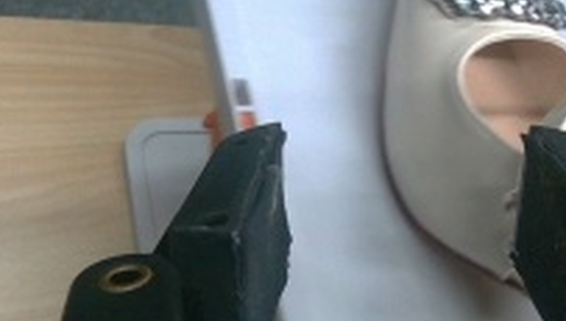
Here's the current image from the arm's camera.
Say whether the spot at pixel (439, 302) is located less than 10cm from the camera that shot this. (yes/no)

no

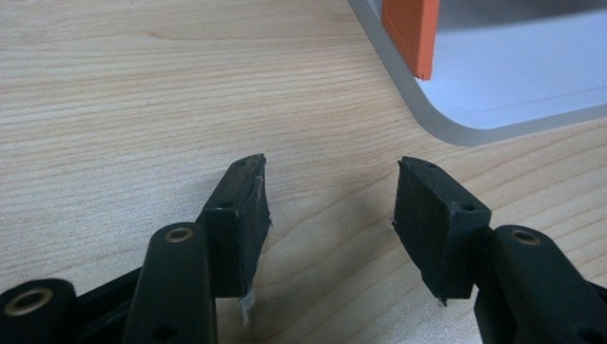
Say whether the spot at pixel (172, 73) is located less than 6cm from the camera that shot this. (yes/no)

no

